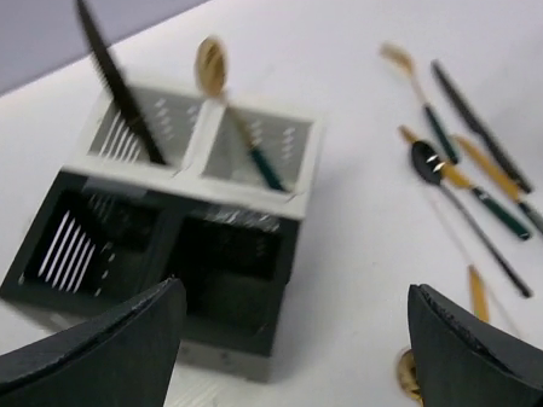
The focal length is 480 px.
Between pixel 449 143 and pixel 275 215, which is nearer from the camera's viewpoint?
pixel 275 215

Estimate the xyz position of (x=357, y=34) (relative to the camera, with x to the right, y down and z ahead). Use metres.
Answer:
(0.117, -0.228, 0.646)

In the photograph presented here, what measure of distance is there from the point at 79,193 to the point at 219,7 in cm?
38.8

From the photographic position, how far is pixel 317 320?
457mm

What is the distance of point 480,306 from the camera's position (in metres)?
0.465

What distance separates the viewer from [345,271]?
0.483m

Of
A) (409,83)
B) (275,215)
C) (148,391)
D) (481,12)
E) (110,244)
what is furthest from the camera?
(481,12)

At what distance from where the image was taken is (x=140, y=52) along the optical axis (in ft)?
2.002

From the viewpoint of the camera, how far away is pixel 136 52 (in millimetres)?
610

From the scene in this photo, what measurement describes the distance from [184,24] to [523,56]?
463 mm

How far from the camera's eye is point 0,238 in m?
0.485

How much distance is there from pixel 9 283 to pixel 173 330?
0.800 feet

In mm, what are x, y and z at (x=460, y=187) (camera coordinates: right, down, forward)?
(219, -18, 534)

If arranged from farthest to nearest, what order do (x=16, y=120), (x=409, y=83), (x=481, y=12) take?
(x=481, y=12) → (x=409, y=83) → (x=16, y=120)

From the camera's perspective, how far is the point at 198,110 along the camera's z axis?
16.92 inches

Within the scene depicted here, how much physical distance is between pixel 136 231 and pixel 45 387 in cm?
34.7

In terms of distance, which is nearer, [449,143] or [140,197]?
[140,197]

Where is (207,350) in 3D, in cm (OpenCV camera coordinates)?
(-4.6, 10.6, 33.8)

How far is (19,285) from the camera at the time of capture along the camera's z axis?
33.2 cm

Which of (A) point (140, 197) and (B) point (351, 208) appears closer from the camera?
(A) point (140, 197)

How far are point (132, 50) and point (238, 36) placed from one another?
0.437 feet

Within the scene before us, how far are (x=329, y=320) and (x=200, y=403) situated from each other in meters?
0.143

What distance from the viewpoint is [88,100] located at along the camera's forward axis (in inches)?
22.48
